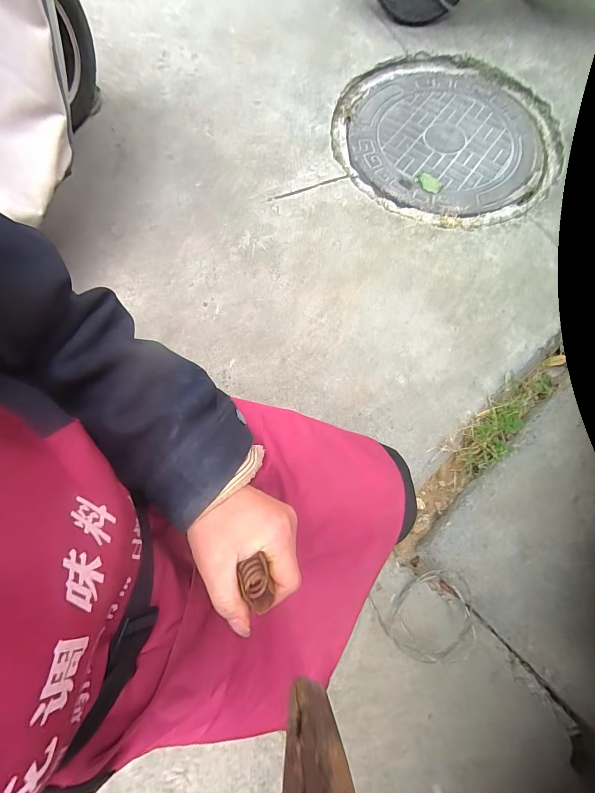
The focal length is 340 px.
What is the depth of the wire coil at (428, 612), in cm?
64.9
